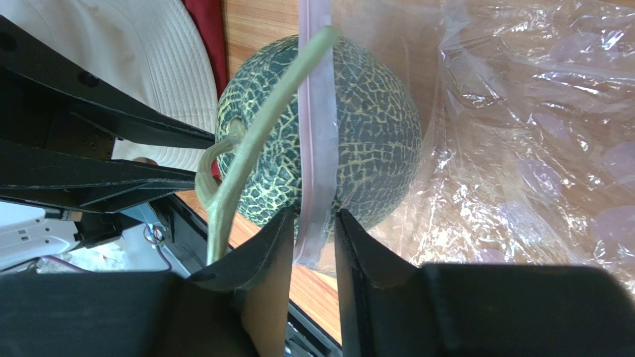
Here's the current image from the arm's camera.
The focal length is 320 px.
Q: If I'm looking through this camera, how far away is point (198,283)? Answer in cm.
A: The estimated depth of point (198,283) from the camera is 7.0 cm.
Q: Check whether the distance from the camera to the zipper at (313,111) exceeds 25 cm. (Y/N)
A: N
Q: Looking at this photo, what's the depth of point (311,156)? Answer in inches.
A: Point (311,156) has a depth from the camera of 4.8 in.
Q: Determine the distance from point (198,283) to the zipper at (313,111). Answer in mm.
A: Between point (198,283) and the zipper at (313,111), the distance is 73 mm.
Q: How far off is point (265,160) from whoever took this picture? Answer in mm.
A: Point (265,160) appears at a camera distance of 135 mm.
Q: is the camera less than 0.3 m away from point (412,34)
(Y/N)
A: Y
